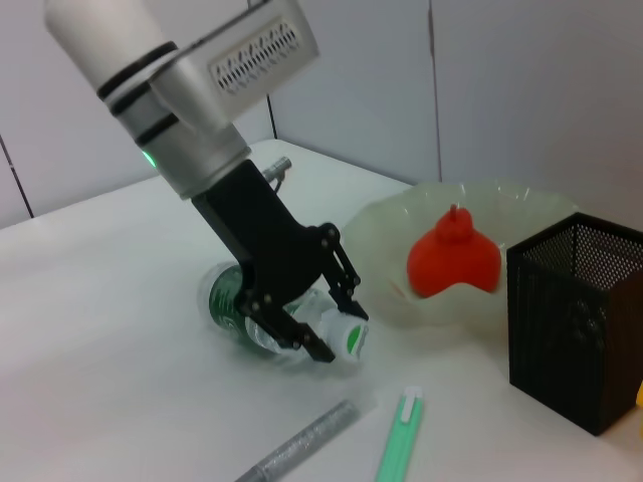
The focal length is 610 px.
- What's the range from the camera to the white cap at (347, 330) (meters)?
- about 0.436 m
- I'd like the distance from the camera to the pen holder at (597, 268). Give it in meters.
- about 0.421 m
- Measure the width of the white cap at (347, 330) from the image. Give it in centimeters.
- about 3.3 cm
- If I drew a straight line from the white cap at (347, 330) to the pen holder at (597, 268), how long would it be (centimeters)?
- about 17.7 cm
